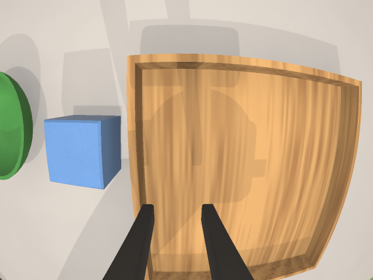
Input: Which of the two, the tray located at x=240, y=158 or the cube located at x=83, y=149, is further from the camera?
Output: My answer is the tray.
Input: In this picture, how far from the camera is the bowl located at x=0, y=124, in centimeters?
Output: Somewhere near 10.5 cm.
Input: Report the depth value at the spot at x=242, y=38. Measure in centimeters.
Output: 10.8 cm.
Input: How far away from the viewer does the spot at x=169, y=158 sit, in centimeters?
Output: 11.8 cm or so.
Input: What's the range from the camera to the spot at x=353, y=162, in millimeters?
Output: 105 mm or so.
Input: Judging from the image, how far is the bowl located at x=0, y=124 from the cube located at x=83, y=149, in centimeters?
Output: Just about 11.2 cm.
